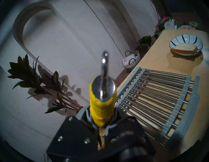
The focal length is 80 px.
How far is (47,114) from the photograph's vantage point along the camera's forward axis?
1.478m

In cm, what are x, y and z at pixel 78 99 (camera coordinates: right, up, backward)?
(-47.2, -38.9, -155.2)

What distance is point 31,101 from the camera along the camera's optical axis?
128.3 centimetres

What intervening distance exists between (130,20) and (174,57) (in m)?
1.928

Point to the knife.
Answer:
[102, 108]

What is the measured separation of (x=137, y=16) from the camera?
5.626ft

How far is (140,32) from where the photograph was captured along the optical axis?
187.1 centimetres

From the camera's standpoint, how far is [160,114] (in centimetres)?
24.6

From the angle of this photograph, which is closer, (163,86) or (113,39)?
(163,86)

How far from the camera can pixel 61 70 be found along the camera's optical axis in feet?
4.780

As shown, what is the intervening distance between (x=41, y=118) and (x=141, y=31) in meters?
3.093

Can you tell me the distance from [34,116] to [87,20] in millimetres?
2111

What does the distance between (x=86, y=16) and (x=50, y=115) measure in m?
2.022

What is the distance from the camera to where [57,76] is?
47.86 inches

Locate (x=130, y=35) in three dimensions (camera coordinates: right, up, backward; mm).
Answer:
(739, 1194, -1990)

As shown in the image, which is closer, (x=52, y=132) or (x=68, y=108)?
(x=68, y=108)

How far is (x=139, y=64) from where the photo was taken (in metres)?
0.484

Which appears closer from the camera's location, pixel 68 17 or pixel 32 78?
pixel 32 78
